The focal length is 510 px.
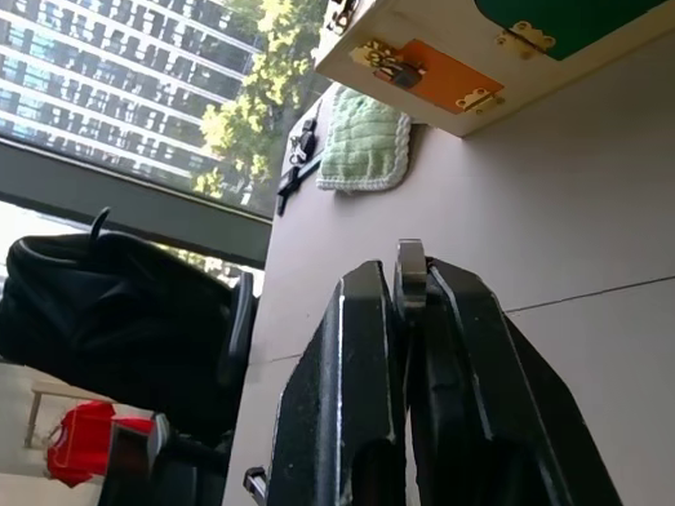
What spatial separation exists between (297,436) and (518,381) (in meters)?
0.028

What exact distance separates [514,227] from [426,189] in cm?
11.9

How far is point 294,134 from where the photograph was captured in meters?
0.776

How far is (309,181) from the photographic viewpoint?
0.704 metres

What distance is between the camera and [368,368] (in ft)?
0.215

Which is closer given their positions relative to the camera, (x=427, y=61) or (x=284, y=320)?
(x=427, y=61)

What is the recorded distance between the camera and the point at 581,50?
27.2 cm

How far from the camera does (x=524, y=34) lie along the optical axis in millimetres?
268

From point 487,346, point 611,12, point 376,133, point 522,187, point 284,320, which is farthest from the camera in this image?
point 284,320

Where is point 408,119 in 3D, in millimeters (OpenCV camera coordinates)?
(62, -116, 446)

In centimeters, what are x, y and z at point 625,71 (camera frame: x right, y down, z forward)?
(15.1, -9.5, 26.5)

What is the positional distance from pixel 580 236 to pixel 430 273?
0.215 metres

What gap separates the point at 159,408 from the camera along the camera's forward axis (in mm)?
849

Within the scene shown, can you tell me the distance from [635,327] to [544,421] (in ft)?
0.679

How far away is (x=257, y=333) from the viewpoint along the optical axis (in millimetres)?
765

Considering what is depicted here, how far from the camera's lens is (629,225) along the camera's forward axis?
0.813ft

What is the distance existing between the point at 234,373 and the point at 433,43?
64.6cm

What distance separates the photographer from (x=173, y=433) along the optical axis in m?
0.892

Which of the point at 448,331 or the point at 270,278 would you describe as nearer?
the point at 448,331

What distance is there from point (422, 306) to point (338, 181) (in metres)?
0.471

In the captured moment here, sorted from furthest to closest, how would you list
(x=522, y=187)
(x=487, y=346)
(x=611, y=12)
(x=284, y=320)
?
1. (x=284, y=320)
2. (x=522, y=187)
3. (x=611, y=12)
4. (x=487, y=346)

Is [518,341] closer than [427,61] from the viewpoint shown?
Yes

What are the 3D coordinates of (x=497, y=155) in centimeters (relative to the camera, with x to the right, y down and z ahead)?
(10.8, -6.6, 34.6)
